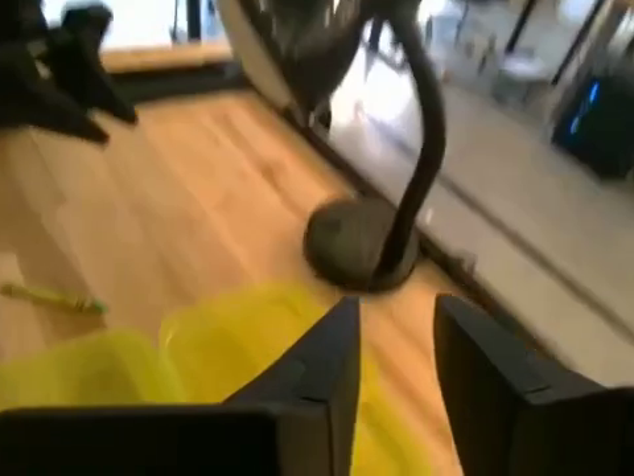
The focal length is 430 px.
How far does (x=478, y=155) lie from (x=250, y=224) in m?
2.35

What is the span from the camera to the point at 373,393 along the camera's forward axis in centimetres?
36.2

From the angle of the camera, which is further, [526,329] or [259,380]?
[526,329]

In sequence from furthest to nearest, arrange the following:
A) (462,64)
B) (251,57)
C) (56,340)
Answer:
(462,64)
(56,340)
(251,57)

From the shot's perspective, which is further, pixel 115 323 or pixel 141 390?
pixel 115 323

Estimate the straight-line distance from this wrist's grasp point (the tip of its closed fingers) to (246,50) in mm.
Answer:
250

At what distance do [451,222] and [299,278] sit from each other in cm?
173.4

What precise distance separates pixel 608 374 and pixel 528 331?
1503mm

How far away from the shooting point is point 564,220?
218.2 centimetres

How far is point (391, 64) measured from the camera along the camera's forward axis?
122.67 inches

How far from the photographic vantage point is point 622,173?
7.875 feet

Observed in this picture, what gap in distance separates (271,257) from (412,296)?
156 mm

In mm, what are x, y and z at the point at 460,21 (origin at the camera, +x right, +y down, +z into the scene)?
(1248, -1878, 3584)

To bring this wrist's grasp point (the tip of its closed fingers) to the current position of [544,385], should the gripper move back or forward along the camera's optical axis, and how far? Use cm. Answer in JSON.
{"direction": "back", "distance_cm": 5.0}

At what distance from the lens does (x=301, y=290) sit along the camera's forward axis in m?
0.43

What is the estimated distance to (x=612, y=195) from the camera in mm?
2421

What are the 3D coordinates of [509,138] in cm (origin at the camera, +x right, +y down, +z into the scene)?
(128.4, -66.6, 273.0)

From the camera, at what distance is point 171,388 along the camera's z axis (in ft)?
1.11

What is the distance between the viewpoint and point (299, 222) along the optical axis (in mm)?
504

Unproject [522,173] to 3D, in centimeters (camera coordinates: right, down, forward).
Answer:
(123.5, -38.5, 244.9)

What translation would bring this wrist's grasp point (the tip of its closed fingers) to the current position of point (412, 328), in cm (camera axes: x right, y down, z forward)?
(7.6, 7.1, 30.9)

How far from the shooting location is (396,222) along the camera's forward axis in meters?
0.44

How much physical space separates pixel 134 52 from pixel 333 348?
0.78 metres

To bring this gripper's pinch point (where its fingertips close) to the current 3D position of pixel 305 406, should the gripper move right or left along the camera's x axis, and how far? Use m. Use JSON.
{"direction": "left", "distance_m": 0.022}

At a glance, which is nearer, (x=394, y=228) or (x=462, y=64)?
(x=394, y=228)

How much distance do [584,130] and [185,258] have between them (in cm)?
280.8

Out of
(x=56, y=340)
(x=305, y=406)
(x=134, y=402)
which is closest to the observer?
(x=305, y=406)
